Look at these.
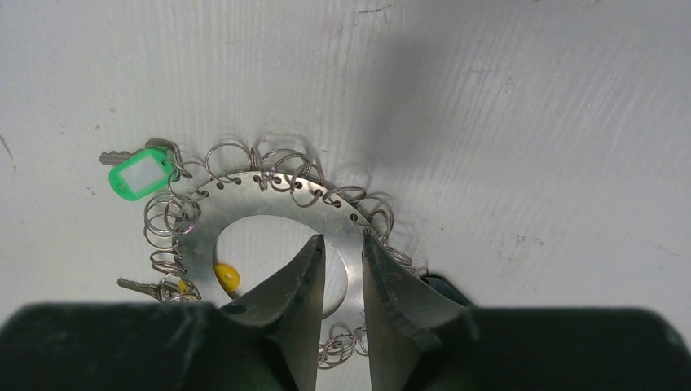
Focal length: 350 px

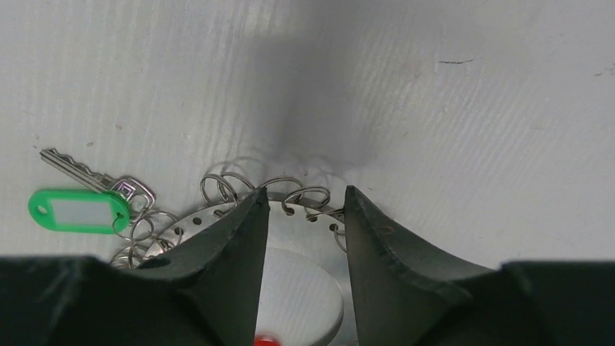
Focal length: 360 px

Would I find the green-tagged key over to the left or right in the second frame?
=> left
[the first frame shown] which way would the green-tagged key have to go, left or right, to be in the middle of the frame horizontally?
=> right
